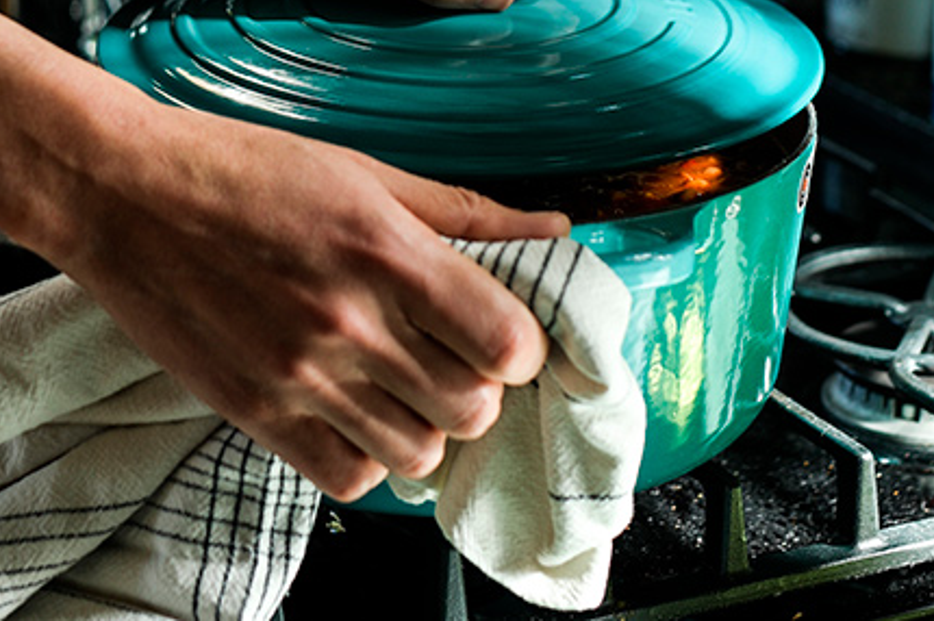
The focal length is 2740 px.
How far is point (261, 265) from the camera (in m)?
0.927
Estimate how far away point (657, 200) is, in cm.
99.0
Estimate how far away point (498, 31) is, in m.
1.055
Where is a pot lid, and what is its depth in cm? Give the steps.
Location: (476, 66)
Opposite edges: (98, 53), (815, 79)
Apparent size = sqrt((815 - 98)^2 + (79 - 53)^2) = 717 px
True size: about 27.0 cm
Distance from the camera = focal length * true size / apparent size = 2740 * 27.0 / 717 = 103.2 cm
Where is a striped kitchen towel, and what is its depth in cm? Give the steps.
Location: (550, 437)
Opposite edges: (528, 598), (572, 242)
Apparent size = sqrt((572 - 528)^2 + (598 - 242)^2) = 359 px
True size: about 12.4 cm
Distance from the camera = focal length * true size / apparent size = 2740 * 12.4 / 359 = 94.6 cm
